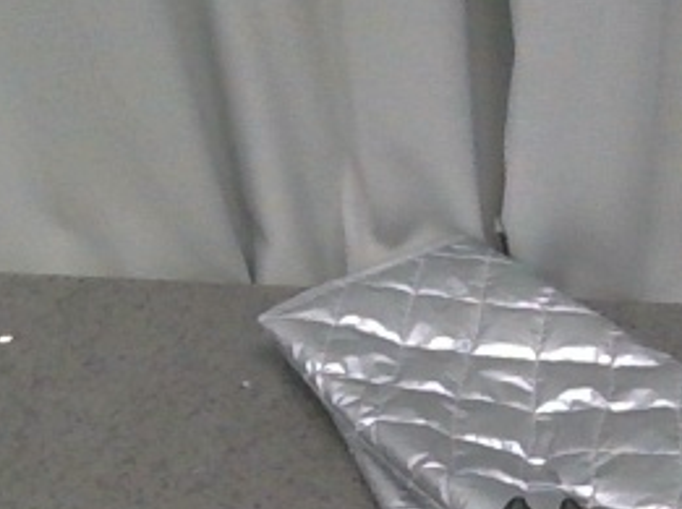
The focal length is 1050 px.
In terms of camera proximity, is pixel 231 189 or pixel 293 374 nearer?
pixel 293 374

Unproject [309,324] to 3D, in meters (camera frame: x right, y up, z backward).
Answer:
(-0.015, -0.037, -0.544)

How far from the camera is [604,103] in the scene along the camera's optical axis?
0.550 m

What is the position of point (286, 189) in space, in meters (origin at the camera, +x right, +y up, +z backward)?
(-0.031, 0.038, -0.629)

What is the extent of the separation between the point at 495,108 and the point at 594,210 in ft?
0.265

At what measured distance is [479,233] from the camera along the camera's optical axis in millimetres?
618

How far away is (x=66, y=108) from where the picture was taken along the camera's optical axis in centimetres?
61.0

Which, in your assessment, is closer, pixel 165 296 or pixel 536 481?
pixel 536 481

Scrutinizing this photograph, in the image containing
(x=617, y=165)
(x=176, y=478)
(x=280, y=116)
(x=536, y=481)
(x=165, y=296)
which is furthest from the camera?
(x=165, y=296)

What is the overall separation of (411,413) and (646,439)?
109mm

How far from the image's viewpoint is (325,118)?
610 mm

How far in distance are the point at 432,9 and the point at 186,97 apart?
0.146 meters

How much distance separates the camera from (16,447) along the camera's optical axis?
52.5 cm

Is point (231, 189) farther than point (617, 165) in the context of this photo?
Yes

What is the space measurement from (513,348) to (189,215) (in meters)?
0.217

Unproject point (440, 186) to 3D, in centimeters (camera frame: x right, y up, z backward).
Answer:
(5.8, 3.8, -60.0)

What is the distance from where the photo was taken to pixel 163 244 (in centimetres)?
64.8

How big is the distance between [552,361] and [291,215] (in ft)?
0.636

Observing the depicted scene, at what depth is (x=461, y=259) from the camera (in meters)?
0.597

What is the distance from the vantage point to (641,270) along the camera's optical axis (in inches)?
24.64

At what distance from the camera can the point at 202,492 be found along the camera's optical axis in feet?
1.627

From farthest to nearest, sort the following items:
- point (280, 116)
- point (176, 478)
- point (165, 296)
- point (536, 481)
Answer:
point (165, 296), point (280, 116), point (176, 478), point (536, 481)

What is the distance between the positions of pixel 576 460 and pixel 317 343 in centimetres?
14.8
